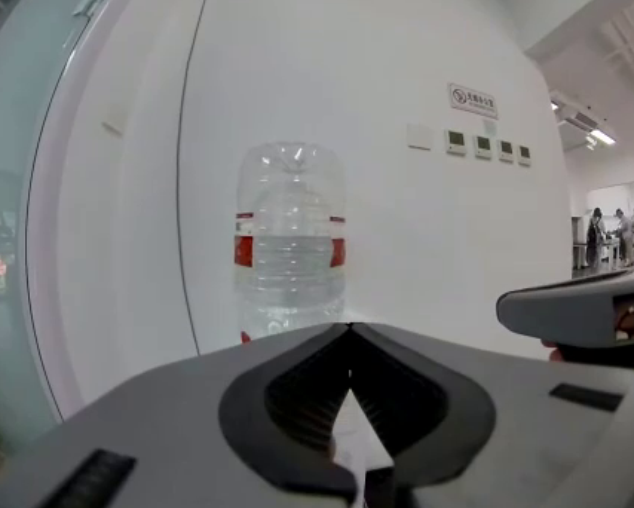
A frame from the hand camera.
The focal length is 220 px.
Input: How far back from the lens is the small sign @ (474, 100)?
Output: 651 millimetres.
Input: distance camera point (340, 125)
Output: 641 millimetres.
Input: For this image, is point (508, 244) less than 400 millimetres away from the camera? Answer yes or no.
Output: No.
Input: Less than 300 millimetres between the lens and point (429, 238)? Answer yes or no.
Output: No.
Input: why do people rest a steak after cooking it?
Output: so it keeps its juices
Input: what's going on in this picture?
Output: a gripper is pointed at a big clear plastic bottle by a white wall, with an office-like space and people off to the right.
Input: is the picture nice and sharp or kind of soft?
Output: it's kind of soft, with fine details like the small text looking blurry.
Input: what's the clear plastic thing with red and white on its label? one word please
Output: bottle
